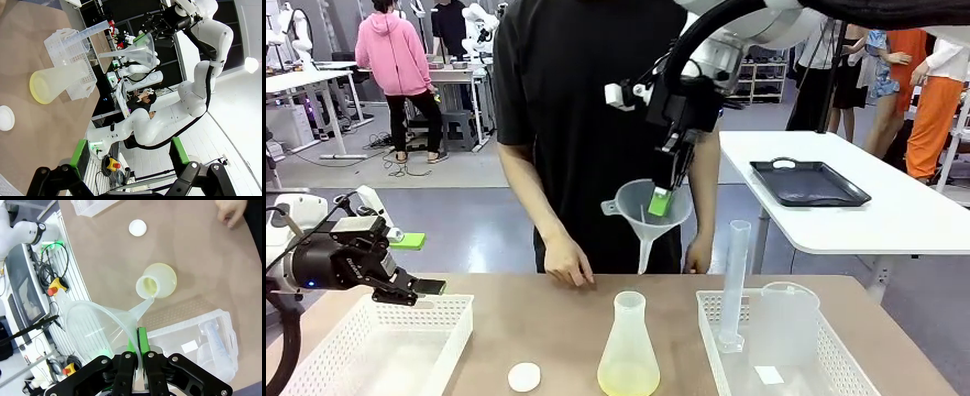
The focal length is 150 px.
The funnel at pixel 98,327 appears at a camera distance of 15.8 centimetres.
The camera sees the spot at 192,215 at a depth of 36.1 centimetres.
Looking at the spot at 36,249 and the spot at 82,333, the camera sits closer to the spot at 82,333.
